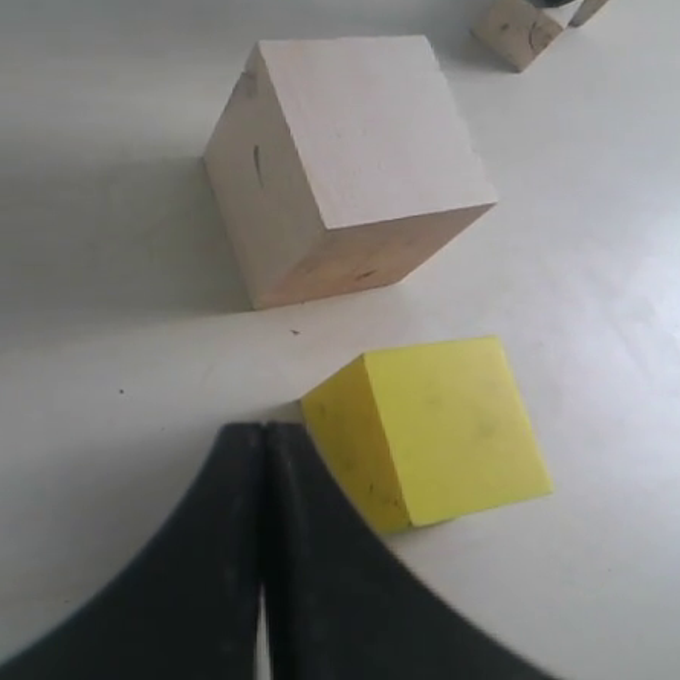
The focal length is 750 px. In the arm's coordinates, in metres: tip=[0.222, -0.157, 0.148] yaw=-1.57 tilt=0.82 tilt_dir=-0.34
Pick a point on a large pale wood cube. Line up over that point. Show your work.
Large pale wood cube: pixel (346, 168)
Where the gripper would land: (103, 547)
Offset right in the picture ≈ 0.064 m
Offset up in the picture ≈ 0.126 m
Picture right, in the arm's axes = (cos(yaw), sin(yaw)) = (cos(-1.57), sin(-1.57)) = (0.001, -1.000)
Picture up, in the arm's axes = (-sin(yaw), cos(yaw)) = (1.000, 0.001)
Move = offset right × picture right + offset up × picture up = 0.064 × (0.001, -1.000) + 0.126 × (1.000, 0.001) = (0.126, -0.064) m
Target = tip + move = (0.222, -0.157) + (0.126, -0.064) = (0.348, -0.221) m
Distance to move = √(0.126² + (-0.064)²) = 0.141 m
Lined up already (within 0.02 m)? 0.141 ≥ 0.02, so no
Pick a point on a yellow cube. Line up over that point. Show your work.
Yellow cube: pixel (420, 428)
Where the gripper would land: (103, 547)
Offset right in the picture ≈ 0.096 m
Offset up in the picture ≈ 0.037 m
Picture right, in the arm's axes = (cos(yaw), sin(yaw)) = (cos(-1.57), sin(-1.57)) = (0.001, -1.000)
Picture up, in the arm's axes = (-sin(yaw), cos(yaw)) = (1.000, 0.001)
Move = offset right × picture right + offset up × picture up = 0.096 × (0.001, -1.000) + 0.037 × (1.000, 0.001) = (0.037, -0.096) m
Target = tip + move = (0.222, -0.157) + (0.037, -0.096) = (0.259, -0.253) m
Distance to move = √(0.037² + (-0.096)²) = 0.103 m
Lined up already (within 0.02 m)? 0.103 ≥ 0.02, so no
